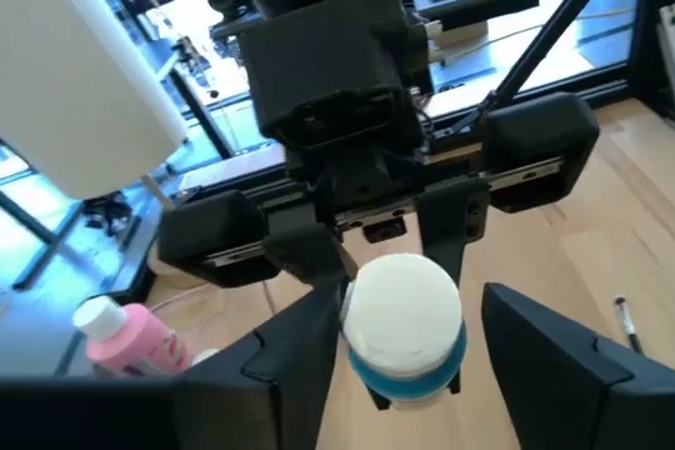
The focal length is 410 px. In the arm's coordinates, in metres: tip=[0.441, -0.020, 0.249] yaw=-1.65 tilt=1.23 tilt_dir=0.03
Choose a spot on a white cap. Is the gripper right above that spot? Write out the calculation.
White cap: at (401, 315)
Going straight down, the gripper lands at: (410, 299)
Error right in the image ≈ 0.000 m
Error up in the image ≈ -0.016 m
Image right, in the arm's axes = (cos(yaw), sin(yaw)) = (cos(-1.65), sin(-1.65)) = (-0.079, -0.997)
Image up, in the arm's axes = (-sin(yaw), cos(yaw)) = (0.997, -0.079)
Move = error right × image right + error up × image up = 0.000 × (-0.079, -0.997) + (-0.016) × (0.997, -0.079) = (-0.016, 0.001) m
New position = tip + move = (0.441, -0.020) + (-0.016, 0.001) = (0.425, -0.019) m
Distance to move = √((-0.016)² + 0.001²) = 0.016 m
Lined up (within 0.02 m)? 0.016 < 0.02, so yes
